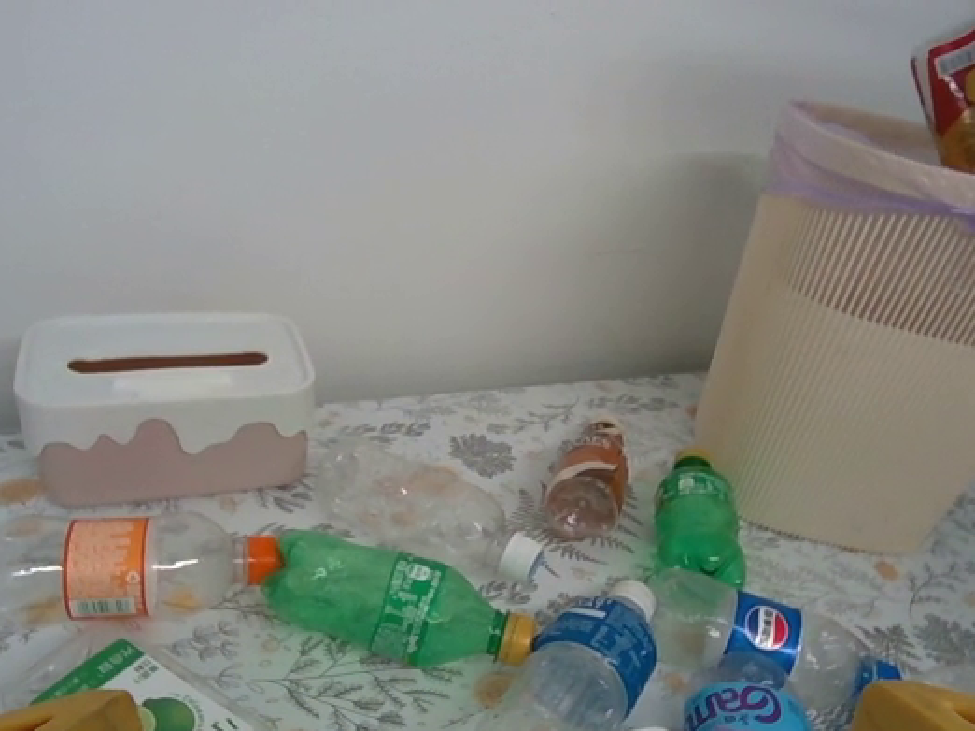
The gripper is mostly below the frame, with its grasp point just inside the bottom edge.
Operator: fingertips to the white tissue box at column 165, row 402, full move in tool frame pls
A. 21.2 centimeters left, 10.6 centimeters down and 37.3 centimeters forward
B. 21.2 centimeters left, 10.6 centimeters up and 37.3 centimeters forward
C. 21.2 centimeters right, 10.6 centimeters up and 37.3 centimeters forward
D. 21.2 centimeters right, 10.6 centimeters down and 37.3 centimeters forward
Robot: A. 21.2 centimeters left, 10.6 centimeters down and 37.3 centimeters forward
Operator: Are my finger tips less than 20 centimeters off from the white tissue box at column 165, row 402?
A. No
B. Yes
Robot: A. No
